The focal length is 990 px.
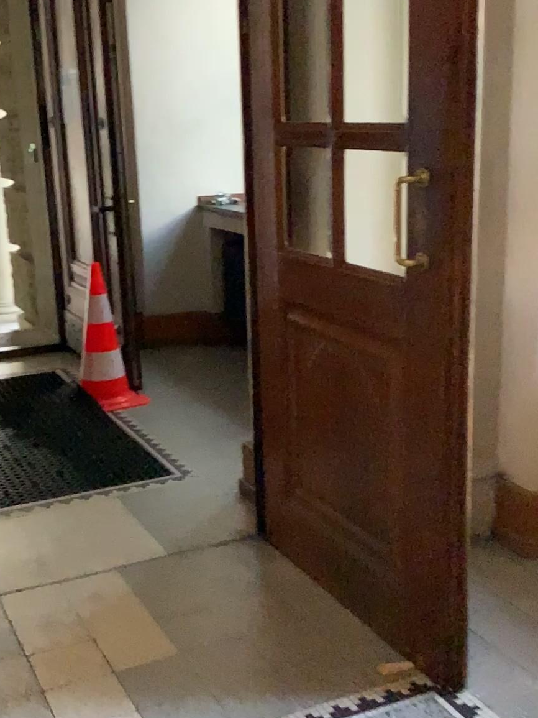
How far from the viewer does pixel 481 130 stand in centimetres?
293

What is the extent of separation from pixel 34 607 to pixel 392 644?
1.11 meters

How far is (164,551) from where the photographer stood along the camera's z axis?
3.46 m

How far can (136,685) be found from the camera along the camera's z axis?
8.64 ft

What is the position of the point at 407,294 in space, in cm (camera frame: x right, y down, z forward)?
(35, -16, 251)

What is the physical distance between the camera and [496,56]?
3013mm

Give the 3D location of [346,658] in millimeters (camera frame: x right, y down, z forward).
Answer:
(213, 821, 2736)

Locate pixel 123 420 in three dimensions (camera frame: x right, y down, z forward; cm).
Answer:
(-73, 30, 491)

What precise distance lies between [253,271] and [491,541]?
1.22m

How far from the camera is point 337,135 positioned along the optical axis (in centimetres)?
280

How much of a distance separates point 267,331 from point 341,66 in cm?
89

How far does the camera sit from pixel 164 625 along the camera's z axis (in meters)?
2.95

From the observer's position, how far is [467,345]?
3.35m

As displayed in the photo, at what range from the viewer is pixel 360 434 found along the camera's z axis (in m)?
2.85

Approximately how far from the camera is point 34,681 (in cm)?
267
